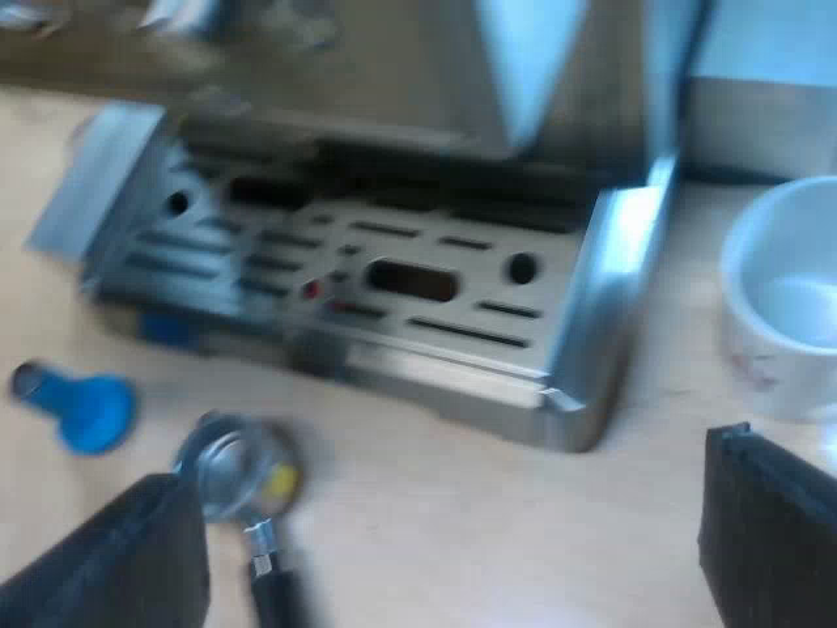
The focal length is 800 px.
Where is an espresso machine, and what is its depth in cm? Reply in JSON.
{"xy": [396, 196], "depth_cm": 44.5}
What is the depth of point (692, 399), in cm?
41.0
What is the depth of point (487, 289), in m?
0.405
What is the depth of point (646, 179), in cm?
40.4
